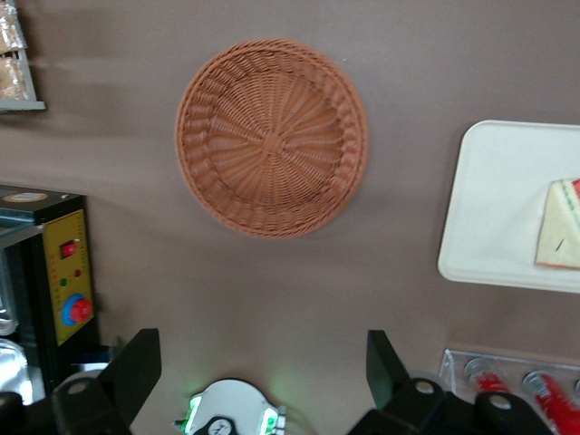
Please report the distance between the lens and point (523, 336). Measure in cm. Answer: About 62.6cm.
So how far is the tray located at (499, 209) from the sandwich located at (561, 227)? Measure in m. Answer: About 0.100m.
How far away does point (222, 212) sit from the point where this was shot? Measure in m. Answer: About 0.573m.
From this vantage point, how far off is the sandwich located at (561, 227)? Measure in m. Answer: About 0.559m.
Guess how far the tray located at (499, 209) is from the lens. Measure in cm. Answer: About 56.3cm.
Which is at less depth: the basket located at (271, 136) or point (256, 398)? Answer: The basket located at (271, 136).
